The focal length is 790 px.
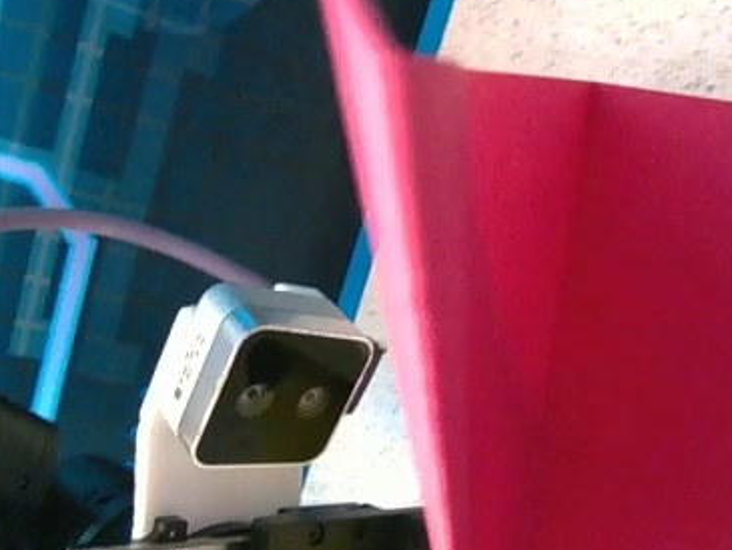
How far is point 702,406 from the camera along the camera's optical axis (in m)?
0.202

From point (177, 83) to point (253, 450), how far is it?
493mm

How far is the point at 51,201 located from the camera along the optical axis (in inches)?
25.19

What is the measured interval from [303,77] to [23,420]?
0.465 metres

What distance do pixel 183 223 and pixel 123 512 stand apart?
1.465 ft

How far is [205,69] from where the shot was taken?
648 millimetres

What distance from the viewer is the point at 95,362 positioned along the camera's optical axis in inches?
26.36

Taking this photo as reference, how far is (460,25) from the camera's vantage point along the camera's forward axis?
0.589m

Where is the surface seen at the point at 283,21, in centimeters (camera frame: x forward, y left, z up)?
(65.5, 6.3, 20.0)

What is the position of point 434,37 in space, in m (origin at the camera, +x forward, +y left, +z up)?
(0.640, -0.056, 0.188)

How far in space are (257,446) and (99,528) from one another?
0.066 meters

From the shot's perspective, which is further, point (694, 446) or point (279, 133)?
point (279, 133)

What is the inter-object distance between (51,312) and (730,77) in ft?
1.768

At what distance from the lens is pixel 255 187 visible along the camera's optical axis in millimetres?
675

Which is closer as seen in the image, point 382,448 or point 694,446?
point 694,446

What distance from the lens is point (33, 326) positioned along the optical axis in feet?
2.146

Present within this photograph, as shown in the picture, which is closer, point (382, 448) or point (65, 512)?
point (65, 512)

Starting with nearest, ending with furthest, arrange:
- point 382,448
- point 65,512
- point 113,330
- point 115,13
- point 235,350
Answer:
point 235,350 → point 65,512 → point 382,448 → point 115,13 → point 113,330

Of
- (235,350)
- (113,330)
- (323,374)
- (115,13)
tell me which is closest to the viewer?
(235,350)

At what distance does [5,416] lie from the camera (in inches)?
9.76

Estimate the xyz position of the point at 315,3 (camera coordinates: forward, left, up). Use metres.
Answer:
(0.659, 0.038, 0.216)

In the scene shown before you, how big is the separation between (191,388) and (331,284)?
51.2 centimetres

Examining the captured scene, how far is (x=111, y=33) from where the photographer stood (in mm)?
627
